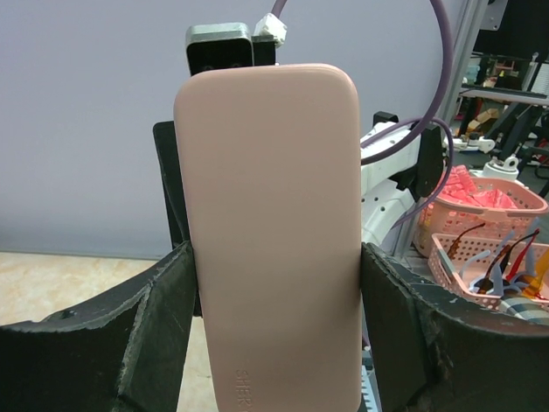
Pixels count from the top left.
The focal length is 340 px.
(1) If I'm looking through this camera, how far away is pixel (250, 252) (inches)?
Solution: Close to 5.3 in.
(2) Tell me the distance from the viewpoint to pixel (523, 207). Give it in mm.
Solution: Its depth is about 851 mm.
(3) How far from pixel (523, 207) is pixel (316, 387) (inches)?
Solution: It comes to 36.7 in.
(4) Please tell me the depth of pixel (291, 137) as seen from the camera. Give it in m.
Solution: About 0.124 m from the camera.
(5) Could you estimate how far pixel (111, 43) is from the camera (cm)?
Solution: Roughly 62.9 cm.
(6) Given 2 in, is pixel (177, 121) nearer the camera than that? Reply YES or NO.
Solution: NO
